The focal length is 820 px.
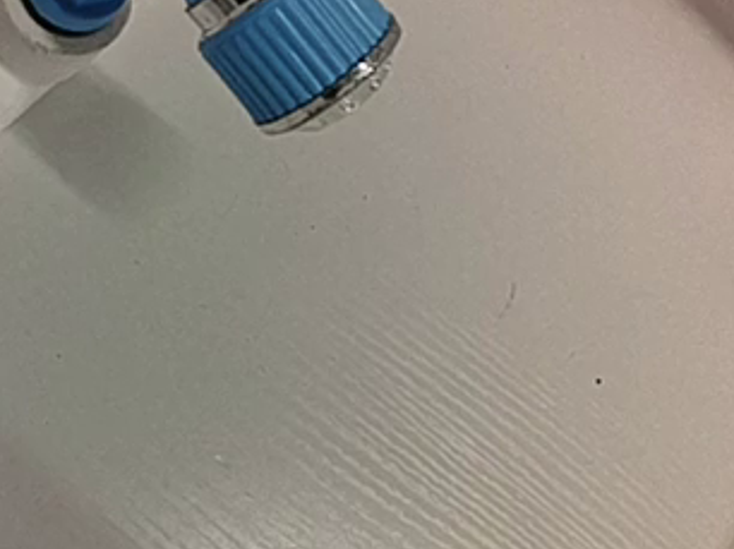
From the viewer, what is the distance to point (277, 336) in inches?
10.04

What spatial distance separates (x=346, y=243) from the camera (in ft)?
0.903

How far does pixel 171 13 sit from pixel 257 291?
0.107 m

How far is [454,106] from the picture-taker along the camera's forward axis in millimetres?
312

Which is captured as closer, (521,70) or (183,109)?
(183,109)

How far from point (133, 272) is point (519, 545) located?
0.157 meters

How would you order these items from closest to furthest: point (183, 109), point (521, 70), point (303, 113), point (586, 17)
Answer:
point (303, 113)
point (183, 109)
point (521, 70)
point (586, 17)

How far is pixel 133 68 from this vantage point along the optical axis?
26.4cm

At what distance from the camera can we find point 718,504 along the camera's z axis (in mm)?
308

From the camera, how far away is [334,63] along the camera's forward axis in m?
0.162

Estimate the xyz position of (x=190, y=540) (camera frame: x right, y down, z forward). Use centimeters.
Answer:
(-5.0, 7.8, 22.5)

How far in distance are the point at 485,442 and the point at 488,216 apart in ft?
0.272

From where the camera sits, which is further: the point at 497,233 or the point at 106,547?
the point at 497,233

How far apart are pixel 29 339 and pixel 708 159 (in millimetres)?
307

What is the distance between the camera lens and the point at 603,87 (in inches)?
13.81

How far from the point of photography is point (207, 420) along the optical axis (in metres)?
0.238

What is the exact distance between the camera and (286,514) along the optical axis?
0.785ft

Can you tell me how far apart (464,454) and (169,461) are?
0.323 ft

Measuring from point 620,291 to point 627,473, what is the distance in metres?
0.071

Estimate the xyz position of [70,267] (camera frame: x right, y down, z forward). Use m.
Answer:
(-0.089, -0.002, 0.235)

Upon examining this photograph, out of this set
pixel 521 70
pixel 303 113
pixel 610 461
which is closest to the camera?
pixel 303 113

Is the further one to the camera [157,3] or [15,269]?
[157,3]

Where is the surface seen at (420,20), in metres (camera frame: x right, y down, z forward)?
(0.024, -0.102, 0.321)
